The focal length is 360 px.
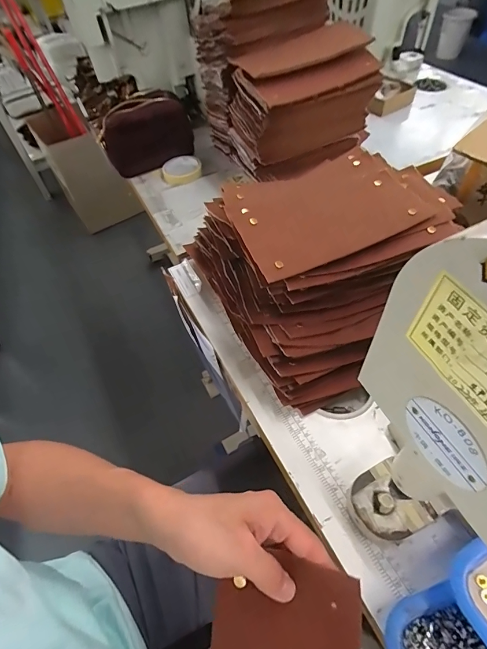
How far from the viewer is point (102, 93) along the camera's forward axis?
88.7 centimetres

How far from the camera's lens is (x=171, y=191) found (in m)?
0.783

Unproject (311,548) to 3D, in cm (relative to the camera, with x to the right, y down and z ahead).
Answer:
(5.3, 17.4, 27.7)

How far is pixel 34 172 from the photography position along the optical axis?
1.739 m

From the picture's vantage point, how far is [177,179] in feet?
2.555

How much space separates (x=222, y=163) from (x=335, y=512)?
2.363 ft

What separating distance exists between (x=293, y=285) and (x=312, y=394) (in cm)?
14.6

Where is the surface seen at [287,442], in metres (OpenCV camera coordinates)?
(0.056, 0.150, 0.454)

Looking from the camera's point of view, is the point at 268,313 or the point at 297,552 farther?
the point at 268,313

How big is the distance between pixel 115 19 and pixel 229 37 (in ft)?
0.919

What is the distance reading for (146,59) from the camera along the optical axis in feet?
2.713

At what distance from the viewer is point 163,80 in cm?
90.2

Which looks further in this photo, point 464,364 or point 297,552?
point 297,552

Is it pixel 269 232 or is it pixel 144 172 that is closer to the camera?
pixel 269 232

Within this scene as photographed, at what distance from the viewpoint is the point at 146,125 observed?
74.2 centimetres

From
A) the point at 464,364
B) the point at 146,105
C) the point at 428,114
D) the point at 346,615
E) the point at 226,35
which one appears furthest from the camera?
the point at 428,114

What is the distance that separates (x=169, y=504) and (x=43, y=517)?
0.529 feet

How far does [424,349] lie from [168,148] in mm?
786

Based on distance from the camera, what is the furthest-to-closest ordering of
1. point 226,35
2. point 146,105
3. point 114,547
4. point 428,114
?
point 428,114 → point 146,105 → point 226,35 → point 114,547

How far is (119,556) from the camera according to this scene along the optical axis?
509mm

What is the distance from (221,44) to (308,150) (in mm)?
240

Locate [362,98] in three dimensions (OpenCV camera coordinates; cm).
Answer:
(22.1, -42.2, 66.7)

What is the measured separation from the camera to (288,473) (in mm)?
433
